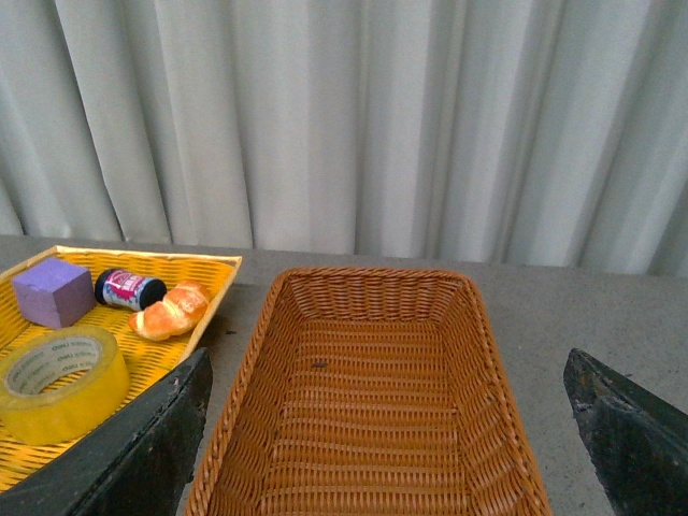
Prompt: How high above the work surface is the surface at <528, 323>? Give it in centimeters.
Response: Its height is 0.0 centimeters.

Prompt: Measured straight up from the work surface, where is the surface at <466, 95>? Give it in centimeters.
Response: It's 25.1 centimeters up.

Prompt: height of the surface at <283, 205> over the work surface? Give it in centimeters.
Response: Its height is 8.0 centimeters.

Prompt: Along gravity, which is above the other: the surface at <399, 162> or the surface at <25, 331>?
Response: It's the surface at <399, 162>.

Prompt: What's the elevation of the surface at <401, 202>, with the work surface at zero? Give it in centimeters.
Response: It's 9.4 centimeters up.

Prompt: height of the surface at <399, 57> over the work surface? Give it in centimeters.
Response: Its height is 29.9 centimeters.

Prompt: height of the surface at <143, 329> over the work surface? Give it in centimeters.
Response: It's 3.3 centimeters up.

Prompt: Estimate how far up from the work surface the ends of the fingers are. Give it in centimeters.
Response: The drop is 27.0 centimeters.

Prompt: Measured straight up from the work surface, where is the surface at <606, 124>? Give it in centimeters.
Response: Its height is 22.6 centimeters.

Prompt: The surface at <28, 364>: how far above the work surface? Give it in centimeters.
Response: It's 4.3 centimeters up.

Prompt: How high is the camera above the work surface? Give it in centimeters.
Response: The camera is at 33.9 centimeters.

